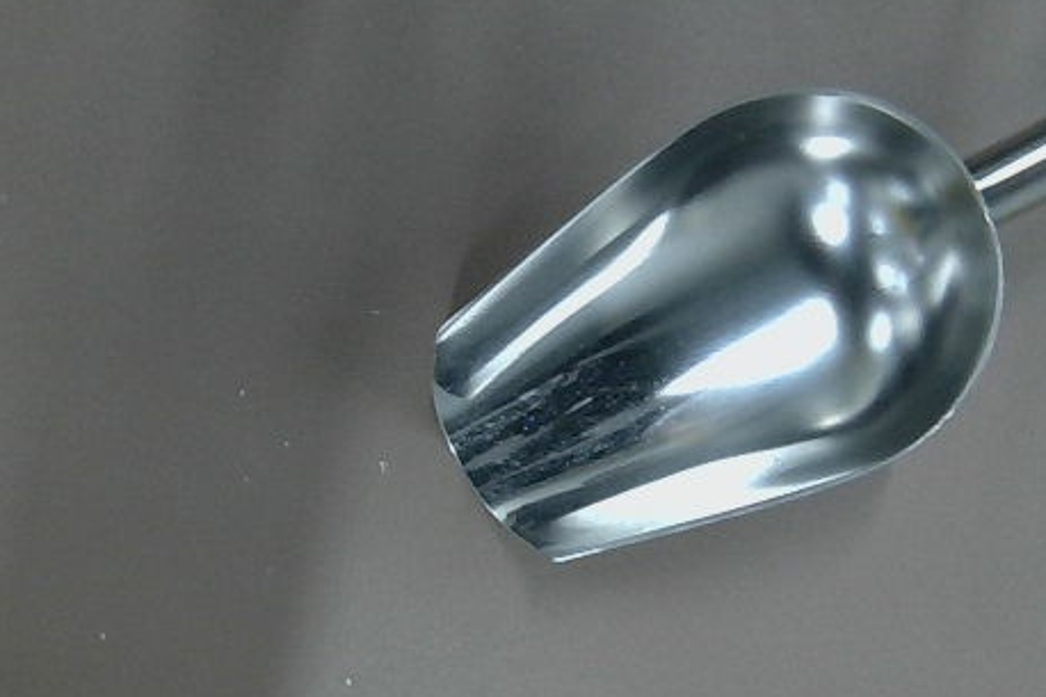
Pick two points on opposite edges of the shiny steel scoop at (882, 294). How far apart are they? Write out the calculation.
Actual size ≈ 8.7 cm
Opposite edges: (817, 95), (929, 433)
Size in pixels = √((929 - 817)² + (433 - 95)²) = 356 px
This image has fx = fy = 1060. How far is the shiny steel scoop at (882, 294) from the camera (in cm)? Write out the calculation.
Depth = focal length · actual size / size in pixels = 1060 · 8.7 / 356 = 25.9 cm
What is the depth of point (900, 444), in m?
0.266
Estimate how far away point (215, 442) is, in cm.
29.5
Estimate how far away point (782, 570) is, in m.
0.304
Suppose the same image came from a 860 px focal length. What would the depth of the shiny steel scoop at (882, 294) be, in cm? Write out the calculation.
Depth = focal length · actual size / size in pixels = 860 · 8.7 / 356 = 21.0 cm
